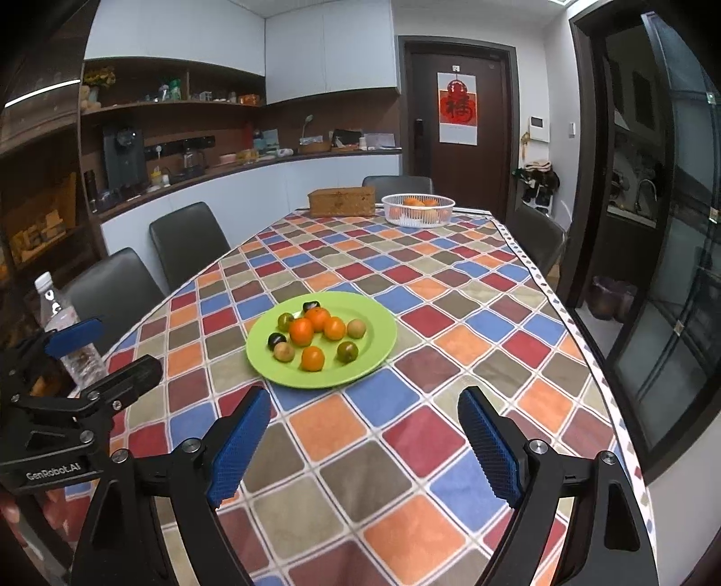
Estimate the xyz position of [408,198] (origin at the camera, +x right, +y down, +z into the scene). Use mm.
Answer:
(169, -433, 1006)

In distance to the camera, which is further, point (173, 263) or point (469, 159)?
point (469, 159)

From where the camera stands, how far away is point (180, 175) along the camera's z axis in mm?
1284

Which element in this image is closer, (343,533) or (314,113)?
(343,533)

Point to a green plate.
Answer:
[374,356]

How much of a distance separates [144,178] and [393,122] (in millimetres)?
1806

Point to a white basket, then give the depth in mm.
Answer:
(418, 208), 797 mm

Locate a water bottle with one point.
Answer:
(62, 313)

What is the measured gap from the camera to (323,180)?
6.355ft

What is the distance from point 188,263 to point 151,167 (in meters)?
0.794

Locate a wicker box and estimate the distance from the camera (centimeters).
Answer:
(341, 201), 99.7 centimeters

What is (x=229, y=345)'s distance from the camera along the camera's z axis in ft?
1.323

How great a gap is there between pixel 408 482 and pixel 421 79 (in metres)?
2.621

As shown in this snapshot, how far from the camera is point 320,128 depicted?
193.3 centimetres

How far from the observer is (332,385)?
310 millimetres

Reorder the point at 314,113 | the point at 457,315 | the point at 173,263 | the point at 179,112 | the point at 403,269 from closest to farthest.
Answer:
the point at 457,315 < the point at 403,269 < the point at 173,263 < the point at 179,112 < the point at 314,113

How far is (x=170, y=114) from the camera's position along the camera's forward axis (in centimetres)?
105.5

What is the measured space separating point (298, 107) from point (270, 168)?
72.7cm

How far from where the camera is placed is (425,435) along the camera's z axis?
0.267 m

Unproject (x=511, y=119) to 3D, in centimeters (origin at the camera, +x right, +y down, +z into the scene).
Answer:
(119.7, -156.0, 163.1)

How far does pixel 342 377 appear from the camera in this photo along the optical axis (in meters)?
0.322
